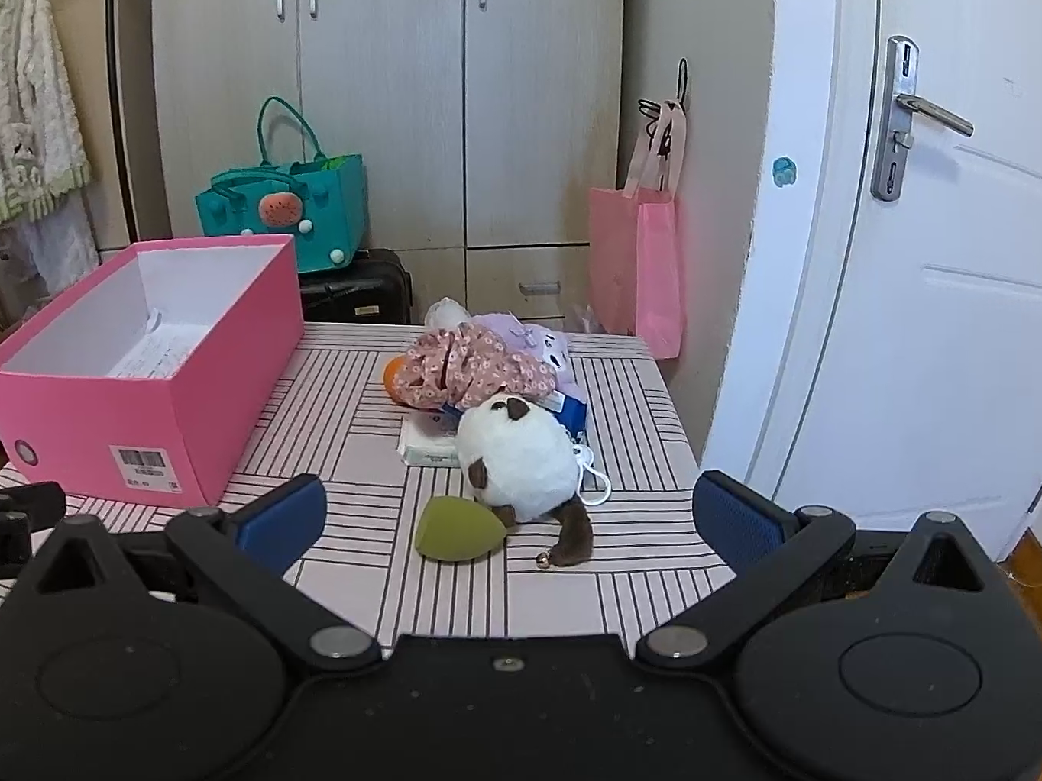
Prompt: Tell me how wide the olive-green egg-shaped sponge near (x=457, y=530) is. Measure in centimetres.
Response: About 5.5 cm.

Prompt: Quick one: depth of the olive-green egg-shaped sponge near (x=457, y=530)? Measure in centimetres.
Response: 33.0 cm or so.

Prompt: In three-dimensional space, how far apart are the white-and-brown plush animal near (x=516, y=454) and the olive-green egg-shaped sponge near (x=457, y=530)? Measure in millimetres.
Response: It's about 58 mm.

